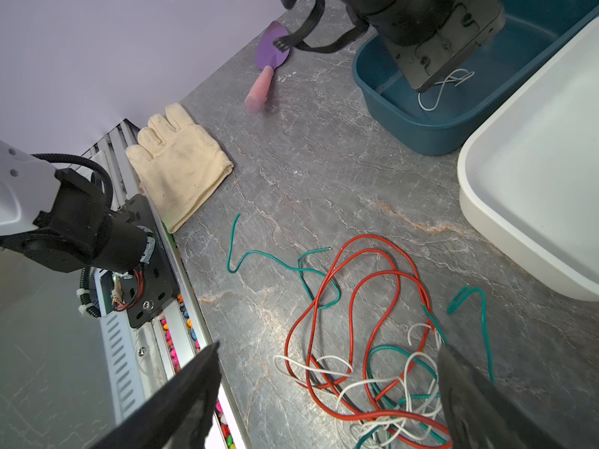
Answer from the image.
### If someone viewed this photo upside down, would the cream glove look lower than the pink handle to them?
no

### Turned upside down by a half turn, would the image show the cream glove in its left half?
no

### If the image were rotated 180 degrees, which side would the cream glove be on, left or right?
right

### Turn the image upside down: which of the pink handle or the cream glove would now appear higher?
the cream glove

### If the image gets a direction arrow showing which way the pink handle must move to reach the gripper, does it point left or right?
right

